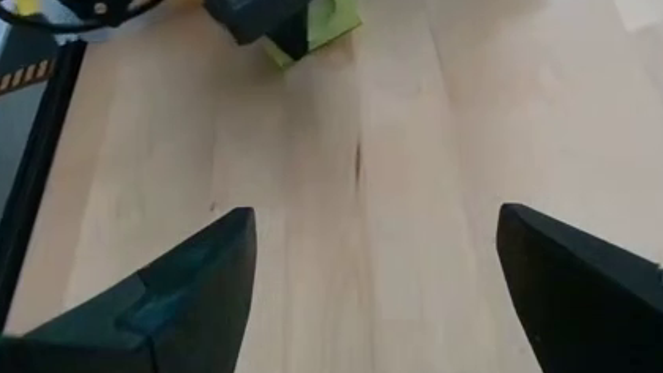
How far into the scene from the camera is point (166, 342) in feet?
0.21

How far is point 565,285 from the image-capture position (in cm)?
8.2

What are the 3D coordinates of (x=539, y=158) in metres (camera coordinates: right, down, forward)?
(0.097, -0.013, 0.240)

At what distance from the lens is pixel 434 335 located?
0.730 ft

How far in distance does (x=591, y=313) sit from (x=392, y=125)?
0.682 ft

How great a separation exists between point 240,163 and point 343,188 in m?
0.07

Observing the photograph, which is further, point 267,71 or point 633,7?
point 267,71

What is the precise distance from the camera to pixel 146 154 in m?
0.34

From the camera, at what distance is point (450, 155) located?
0.844ft

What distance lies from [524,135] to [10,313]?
0.32 meters

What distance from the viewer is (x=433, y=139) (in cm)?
26.4

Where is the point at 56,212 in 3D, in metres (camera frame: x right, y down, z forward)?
(-0.185, 0.017, 0.343)

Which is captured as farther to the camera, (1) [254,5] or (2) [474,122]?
(2) [474,122]

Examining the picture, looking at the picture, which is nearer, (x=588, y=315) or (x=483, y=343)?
(x=588, y=315)

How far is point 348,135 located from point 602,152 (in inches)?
4.95

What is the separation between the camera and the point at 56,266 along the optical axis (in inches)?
12.65

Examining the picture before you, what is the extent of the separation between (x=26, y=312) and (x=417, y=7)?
302mm

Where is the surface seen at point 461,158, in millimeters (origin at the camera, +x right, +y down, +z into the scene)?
(64, -14, 254)

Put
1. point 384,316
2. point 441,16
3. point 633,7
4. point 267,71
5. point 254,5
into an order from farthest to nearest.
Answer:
point 267,71
point 441,16
point 633,7
point 384,316
point 254,5

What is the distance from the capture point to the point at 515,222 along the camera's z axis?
98 mm

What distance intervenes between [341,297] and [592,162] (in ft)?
0.42

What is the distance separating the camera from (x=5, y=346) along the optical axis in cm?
3.7

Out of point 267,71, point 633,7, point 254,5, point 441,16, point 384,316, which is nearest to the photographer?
point 254,5
